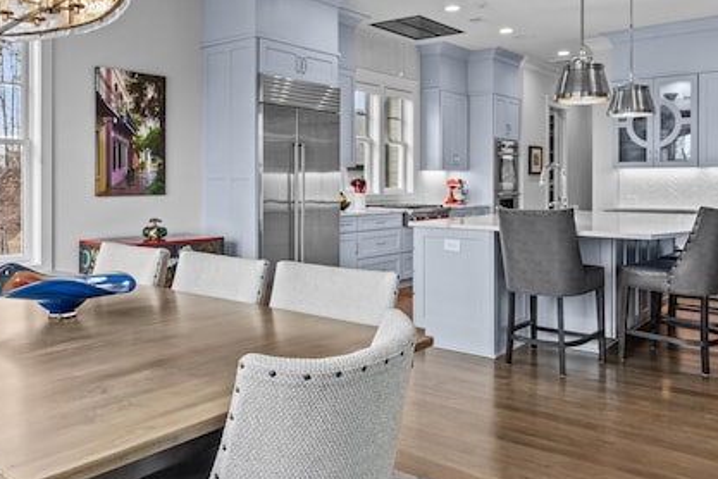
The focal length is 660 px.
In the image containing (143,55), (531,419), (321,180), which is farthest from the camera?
(321,180)

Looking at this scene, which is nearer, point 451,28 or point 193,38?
point 193,38

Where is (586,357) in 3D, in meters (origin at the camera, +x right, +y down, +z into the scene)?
(1.42, 0.73, 4.35)

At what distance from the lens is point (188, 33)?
518cm

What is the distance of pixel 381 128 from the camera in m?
7.60

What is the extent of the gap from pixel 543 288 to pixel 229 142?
8.68ft

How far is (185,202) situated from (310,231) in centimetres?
109

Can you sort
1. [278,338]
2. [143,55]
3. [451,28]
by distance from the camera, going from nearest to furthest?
[278,338] < [143,55] < [451,28]

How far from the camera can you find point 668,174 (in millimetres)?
7626

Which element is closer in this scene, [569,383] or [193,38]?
[569,383]

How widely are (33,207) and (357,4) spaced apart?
11.4 ft

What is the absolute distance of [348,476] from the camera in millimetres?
1091

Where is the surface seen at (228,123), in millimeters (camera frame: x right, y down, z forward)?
(-1045, -929, 5169)

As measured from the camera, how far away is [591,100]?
4592 millimetres

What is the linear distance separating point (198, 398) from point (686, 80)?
7.25m

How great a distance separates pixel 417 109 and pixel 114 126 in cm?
427

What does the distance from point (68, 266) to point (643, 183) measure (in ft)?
20.6

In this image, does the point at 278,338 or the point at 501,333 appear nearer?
the point at 278,338

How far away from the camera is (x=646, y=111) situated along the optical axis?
505 cm

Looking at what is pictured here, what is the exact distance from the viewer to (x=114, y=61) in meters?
4.64

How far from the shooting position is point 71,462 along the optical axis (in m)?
0.95

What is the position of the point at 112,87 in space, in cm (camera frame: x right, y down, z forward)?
(-179, -111, 464)

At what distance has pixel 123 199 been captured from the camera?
15.7 ft
